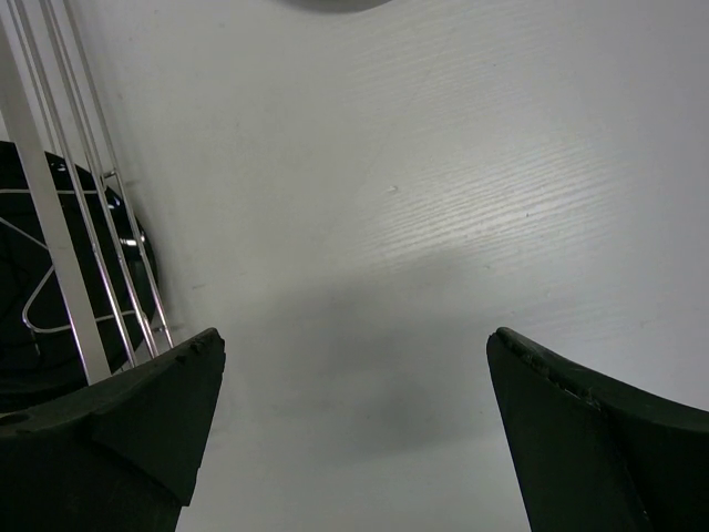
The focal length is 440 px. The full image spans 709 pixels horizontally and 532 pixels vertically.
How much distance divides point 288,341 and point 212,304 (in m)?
0.060

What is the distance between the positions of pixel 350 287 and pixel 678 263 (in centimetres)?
19.3

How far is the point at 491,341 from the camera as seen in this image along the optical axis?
0.481 ft

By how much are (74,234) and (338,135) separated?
16.8 cm

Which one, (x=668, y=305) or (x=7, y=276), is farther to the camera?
(x=668, y=305)

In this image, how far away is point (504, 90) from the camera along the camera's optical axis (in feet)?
0.857

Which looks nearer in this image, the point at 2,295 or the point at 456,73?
the point at 2,295

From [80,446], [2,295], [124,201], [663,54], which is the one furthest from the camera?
[124,201]

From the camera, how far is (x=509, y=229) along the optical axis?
26.4cm

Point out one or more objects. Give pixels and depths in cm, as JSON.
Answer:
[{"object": "dark plate", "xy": [28, 288], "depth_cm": 22.7}]

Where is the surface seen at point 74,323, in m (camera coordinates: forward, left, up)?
(0.197, 0.130, -0.025)

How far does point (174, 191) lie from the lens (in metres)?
0.299

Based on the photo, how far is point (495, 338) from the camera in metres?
0.141

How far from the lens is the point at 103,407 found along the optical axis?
0.082 meters

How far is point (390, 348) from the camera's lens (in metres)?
0.278

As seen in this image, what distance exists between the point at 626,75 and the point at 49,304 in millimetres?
348

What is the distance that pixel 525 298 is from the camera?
0.263 m

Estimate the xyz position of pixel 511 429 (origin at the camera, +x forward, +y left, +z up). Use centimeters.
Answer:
(12.6, -4.4, -4.7)
